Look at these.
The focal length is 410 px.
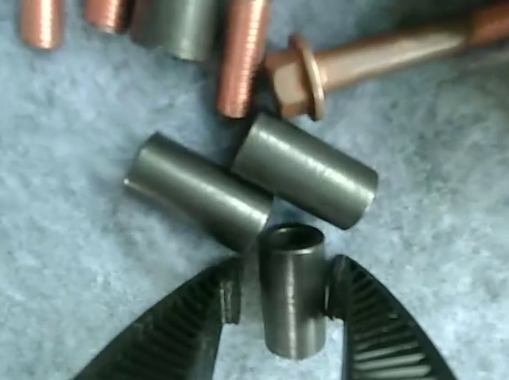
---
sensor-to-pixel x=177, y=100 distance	11 cm
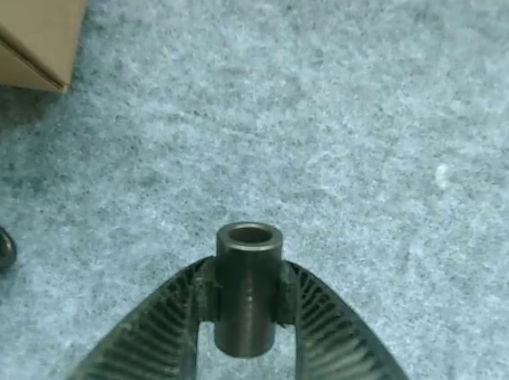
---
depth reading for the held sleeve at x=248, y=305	11 cm
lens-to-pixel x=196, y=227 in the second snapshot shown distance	15 cm
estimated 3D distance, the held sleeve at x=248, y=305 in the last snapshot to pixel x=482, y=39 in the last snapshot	14 cm
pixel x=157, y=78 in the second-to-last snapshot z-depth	10 cm
